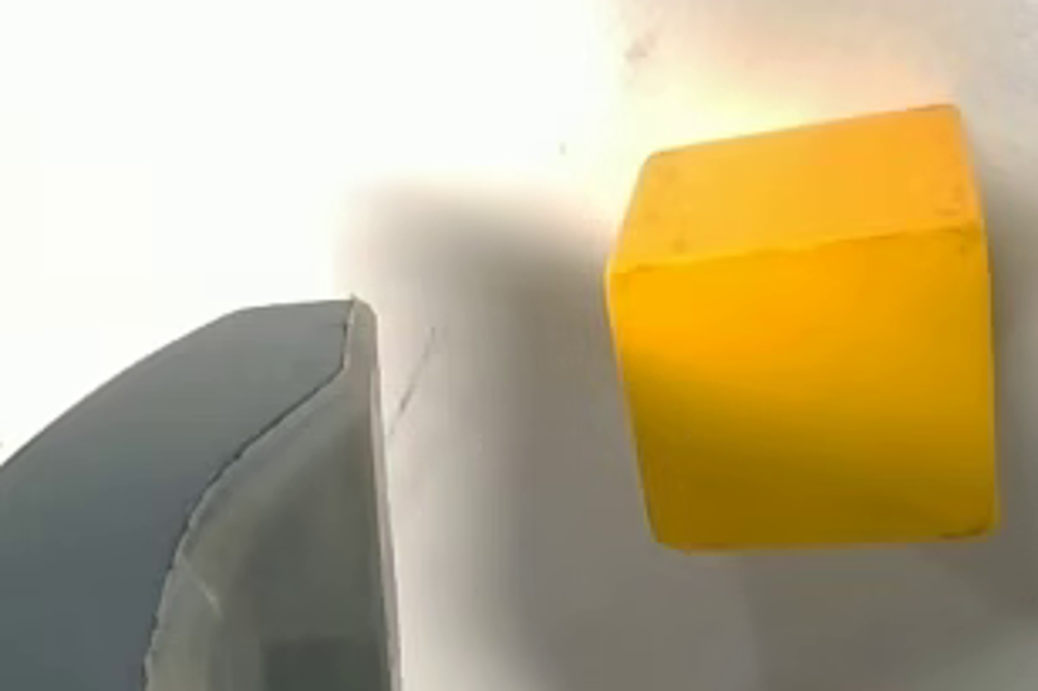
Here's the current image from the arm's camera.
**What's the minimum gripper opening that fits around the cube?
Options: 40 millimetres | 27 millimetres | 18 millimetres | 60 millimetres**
40 millimetres

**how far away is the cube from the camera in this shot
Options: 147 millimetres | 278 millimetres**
147 millimetres

